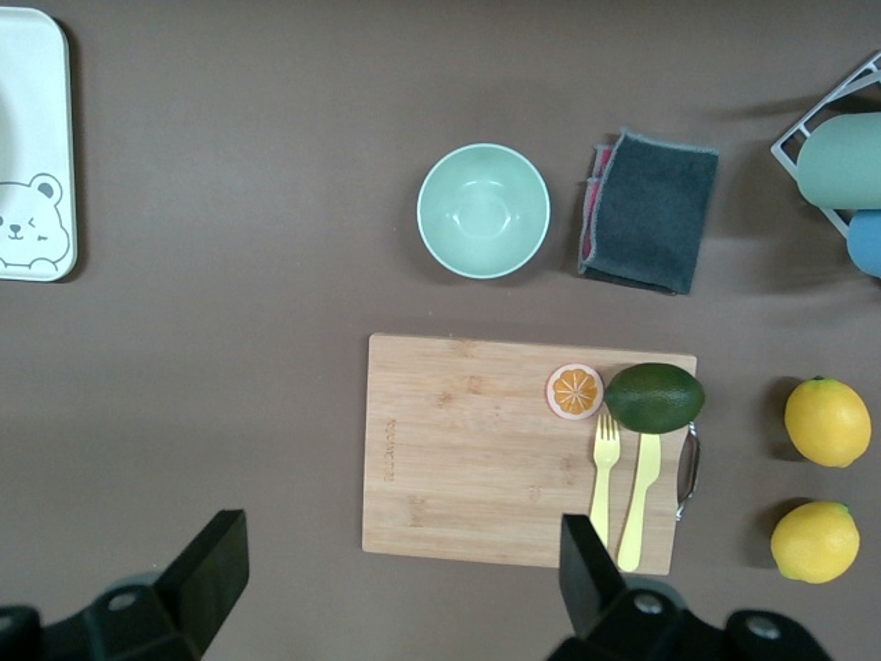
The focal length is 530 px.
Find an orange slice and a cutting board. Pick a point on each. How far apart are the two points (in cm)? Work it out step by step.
Orange slice: pixel (573, 391), depth ≈ 53.2 cm
Cutting board: pixel (475, 471), depth ≈ 55.3 cm
Difference across the image ≈ 12.9 cm
Depth difference = 55.3 − 53.2 = 2.1 cm
Distance = √(difference across the image² + depth difference²) = √(12.9² + 2.1²) = 13.1 cm
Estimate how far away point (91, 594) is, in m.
0.61
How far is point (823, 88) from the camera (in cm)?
49.9
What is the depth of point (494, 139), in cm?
52.2
